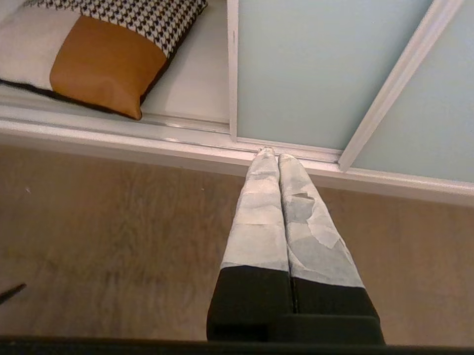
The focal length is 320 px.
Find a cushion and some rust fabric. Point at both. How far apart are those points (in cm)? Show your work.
Cushion: at (83, 51), depth ≈ 66.0 cm
Rust fabric: at (109, 62), depth ≈ 65.3 cm
Gap across the image ≈ 6.4 cm
Depth gap = 66.0 − 65.3 = 0.7 cm
Straight-line distance = √(gap across the image² + depth gap²) = √(6.4² + 0.7²) = 6.4 cm
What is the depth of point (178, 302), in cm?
65.0
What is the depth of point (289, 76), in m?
0.533
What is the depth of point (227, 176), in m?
0.775
